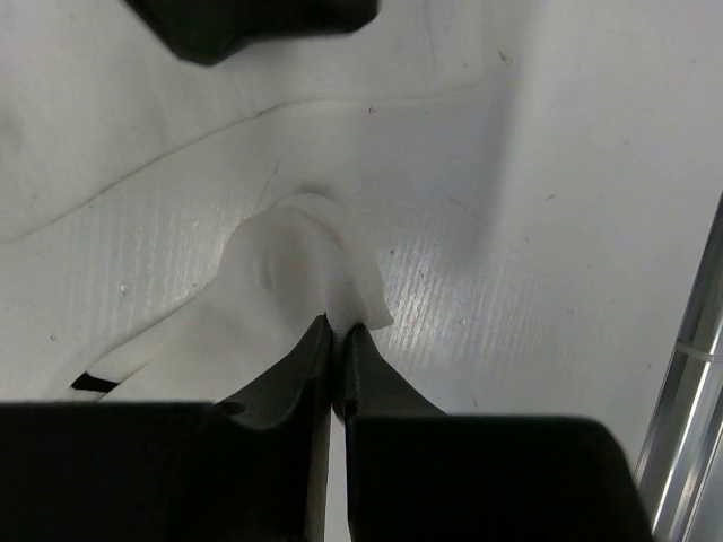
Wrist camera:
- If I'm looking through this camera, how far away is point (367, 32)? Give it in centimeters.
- 16.7 cm.
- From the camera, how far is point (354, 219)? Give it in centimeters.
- 17.7 cm.
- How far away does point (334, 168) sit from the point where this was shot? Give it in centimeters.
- 17.4 cm.
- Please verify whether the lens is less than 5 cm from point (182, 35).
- No.
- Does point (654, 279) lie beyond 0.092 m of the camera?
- Yes.
